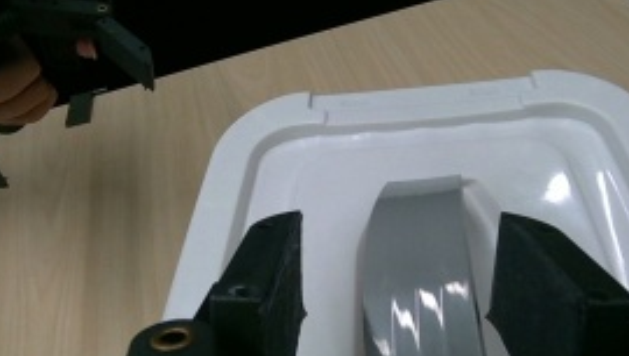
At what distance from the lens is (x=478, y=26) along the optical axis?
47.3cm

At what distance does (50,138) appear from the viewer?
45.9 cm

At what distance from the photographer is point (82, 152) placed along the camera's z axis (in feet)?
1.44

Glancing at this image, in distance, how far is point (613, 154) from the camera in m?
0.19

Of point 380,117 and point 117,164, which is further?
point 117,164

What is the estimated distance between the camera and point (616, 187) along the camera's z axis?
183mm

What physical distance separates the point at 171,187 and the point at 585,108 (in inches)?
11.59

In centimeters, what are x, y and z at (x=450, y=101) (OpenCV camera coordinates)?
(5.8, -3.2, 21.2)

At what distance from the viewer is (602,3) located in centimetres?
46.9

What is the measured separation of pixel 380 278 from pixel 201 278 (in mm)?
72

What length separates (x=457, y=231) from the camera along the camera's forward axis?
0.423 feet

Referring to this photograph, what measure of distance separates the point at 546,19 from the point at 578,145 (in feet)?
1.04

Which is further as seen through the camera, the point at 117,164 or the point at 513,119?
the point at 117,164

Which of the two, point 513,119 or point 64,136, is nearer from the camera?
point 513,119

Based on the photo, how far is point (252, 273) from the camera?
0.254ft

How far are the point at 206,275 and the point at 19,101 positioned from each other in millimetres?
231

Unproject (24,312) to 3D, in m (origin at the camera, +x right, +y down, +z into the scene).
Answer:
(-0.188, 0.088, 0.334)
